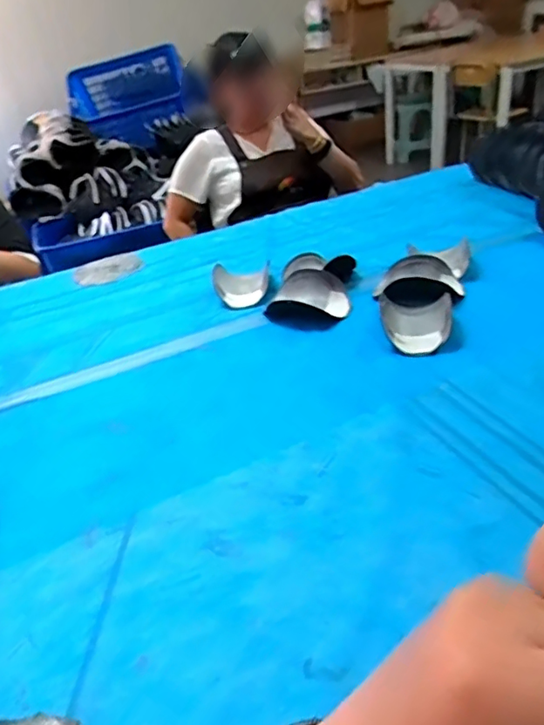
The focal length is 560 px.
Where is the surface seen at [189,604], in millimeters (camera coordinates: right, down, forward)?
(-72, 210, 486)

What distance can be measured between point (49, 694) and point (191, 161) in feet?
5.055

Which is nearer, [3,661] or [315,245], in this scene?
[3,661]

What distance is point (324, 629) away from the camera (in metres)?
0.456

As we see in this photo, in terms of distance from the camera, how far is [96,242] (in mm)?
2758

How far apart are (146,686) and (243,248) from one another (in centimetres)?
89.7

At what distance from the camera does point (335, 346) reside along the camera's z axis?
819 millimetres

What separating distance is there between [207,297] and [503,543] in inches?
26.02

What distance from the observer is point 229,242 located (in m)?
1.233

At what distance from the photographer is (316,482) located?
1.953ft

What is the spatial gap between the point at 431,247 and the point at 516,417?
603mm

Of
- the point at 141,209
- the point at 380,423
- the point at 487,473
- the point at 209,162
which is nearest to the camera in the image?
the point at 487,473

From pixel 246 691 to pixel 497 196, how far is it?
1280 millimetres

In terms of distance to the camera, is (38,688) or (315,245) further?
(315,245)

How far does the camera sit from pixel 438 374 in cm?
74.5

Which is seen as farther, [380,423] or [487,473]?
[380,423]

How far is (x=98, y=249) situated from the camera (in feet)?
9.038

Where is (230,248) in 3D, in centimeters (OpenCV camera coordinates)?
(-8.9, -24.4, 119.8)

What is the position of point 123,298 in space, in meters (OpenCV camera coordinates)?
(-0.283, -0.122, 1.067)

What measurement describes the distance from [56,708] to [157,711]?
0.080 meters

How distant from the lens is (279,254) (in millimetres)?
1098

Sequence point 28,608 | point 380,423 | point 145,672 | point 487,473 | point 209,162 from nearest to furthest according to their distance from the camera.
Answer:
point 145,672 < point 28,608 < point 487,473 < point 380,423 < point 209,162

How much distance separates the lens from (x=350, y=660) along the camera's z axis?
1.416 feet
